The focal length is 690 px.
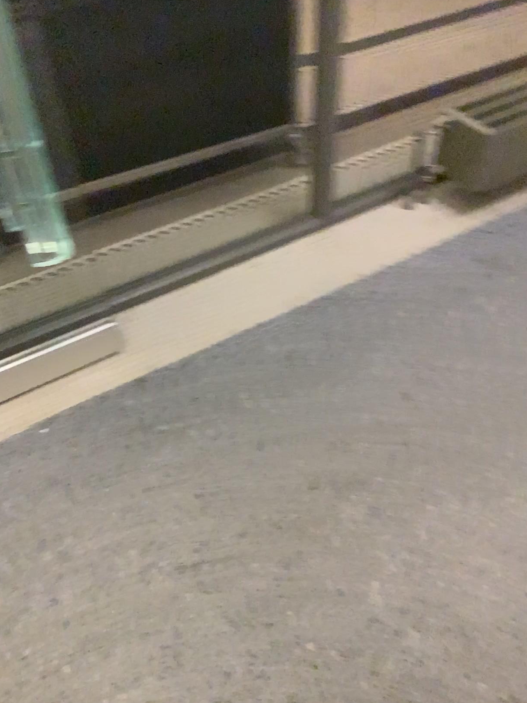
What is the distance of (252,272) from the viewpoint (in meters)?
2.09

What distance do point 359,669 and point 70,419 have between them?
880mm

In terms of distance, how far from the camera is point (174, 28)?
1943 millimetres

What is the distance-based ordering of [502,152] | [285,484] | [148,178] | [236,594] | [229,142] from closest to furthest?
[236,594] < [285,484] < [502,152] < [229,142] < [148,178]

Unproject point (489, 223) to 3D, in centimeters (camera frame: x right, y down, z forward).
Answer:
(73, -41, 223)

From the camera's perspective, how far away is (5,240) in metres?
2.27

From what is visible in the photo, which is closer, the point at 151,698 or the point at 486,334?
the point at 151,698

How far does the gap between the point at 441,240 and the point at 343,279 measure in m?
0.37

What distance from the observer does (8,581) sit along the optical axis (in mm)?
1417

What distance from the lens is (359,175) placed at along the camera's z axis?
246 centimetres

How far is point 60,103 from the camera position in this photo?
6.50 ft

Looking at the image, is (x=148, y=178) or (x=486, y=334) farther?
(x=148, y=178)

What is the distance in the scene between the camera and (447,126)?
2.54m

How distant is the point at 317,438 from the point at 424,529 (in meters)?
0.32

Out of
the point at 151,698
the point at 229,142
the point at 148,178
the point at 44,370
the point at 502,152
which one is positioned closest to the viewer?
the point at 151,698

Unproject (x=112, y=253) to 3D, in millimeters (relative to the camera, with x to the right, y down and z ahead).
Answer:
(-485, -317, 2205)

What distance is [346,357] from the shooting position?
5.99ft

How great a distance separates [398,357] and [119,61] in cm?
115

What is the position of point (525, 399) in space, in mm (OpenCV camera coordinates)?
(650, 119, 1712)

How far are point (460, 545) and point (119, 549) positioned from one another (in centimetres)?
71

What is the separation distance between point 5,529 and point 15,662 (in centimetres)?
29

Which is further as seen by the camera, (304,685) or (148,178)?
(148,178)

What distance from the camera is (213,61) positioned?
2.06 m
